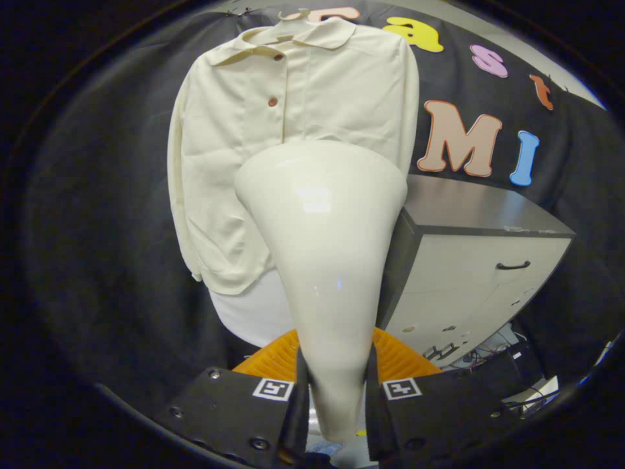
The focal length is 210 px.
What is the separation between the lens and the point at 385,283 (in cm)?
38.6

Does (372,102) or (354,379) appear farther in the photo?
(372,102)

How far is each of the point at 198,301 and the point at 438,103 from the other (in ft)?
3.663

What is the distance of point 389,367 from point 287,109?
324 mm

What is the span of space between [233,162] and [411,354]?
0.324 m

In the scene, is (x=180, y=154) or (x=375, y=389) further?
(x=180, y=154)

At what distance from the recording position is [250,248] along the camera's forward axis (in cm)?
34.5

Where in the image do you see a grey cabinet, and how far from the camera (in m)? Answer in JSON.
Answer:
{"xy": [480, 260], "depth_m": 0.281}

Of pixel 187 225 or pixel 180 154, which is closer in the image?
pixel 180 154

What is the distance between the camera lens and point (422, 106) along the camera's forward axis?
49.3 centimetres

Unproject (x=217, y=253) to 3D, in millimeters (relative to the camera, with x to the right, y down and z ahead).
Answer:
(-174, 38, 353)

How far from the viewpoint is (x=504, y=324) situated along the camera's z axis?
0.426 metres

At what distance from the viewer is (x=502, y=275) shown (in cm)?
29.6

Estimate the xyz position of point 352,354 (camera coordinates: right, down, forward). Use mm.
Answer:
(18, 72, 91)

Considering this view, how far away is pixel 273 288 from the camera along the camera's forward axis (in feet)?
1.217

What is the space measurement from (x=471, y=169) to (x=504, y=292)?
0.532 m

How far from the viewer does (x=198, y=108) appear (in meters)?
0.237

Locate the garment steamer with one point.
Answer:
[324, 260]

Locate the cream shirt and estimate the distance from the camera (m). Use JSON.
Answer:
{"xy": [303, 100], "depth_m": 0.229}

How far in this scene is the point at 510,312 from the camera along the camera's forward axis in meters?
0.384
